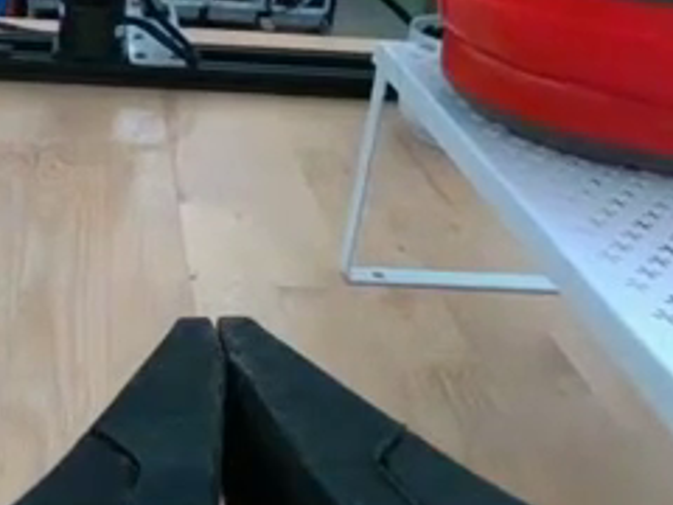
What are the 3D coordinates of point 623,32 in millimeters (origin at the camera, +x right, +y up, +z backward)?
(90, 72, -318)

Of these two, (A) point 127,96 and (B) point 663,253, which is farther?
(A) point 127,96

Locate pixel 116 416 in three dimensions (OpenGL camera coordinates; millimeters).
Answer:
(-19, -14, -76)

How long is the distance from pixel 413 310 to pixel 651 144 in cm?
19.5

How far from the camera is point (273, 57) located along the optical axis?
2.711 ft

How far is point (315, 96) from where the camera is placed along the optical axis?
2.612 feet

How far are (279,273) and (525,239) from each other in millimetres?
227

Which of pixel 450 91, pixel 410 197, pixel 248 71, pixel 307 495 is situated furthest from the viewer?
pixel 248 71

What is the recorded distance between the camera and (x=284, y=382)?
0.087 meters

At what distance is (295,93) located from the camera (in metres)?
0.792

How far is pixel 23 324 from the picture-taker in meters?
0.437

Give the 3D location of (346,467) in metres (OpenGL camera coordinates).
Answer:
(0.000, -0.016, -0.071)

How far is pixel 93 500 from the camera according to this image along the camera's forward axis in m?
0.062

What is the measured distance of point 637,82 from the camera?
0.331 m

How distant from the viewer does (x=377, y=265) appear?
55.5cm

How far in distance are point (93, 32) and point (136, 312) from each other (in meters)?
0.360

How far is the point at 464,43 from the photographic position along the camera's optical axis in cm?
37.8

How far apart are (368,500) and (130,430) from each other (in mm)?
20

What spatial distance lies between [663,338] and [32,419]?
248mm

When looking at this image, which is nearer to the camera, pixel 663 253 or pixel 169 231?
pixel 663 253

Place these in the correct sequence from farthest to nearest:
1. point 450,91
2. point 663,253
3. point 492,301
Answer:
point 492,301, point 450,91, point 663,253

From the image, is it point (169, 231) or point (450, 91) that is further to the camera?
point (169, 231)

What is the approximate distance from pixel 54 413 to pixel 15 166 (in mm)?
254
